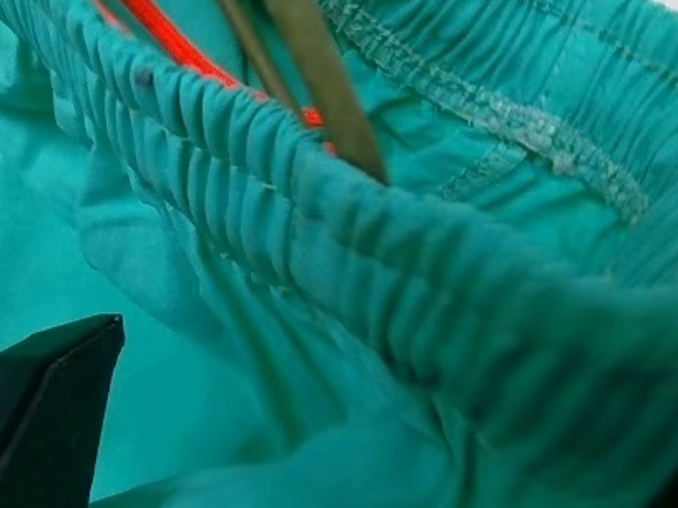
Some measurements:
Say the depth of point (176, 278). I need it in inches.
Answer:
4.3 in
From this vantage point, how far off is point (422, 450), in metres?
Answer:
0.079 m
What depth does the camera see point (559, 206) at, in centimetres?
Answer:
10.7 cm
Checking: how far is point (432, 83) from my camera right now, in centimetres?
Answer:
11.7 cm
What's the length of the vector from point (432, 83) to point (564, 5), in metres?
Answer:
0.024 m
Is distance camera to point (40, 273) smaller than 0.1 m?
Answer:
No
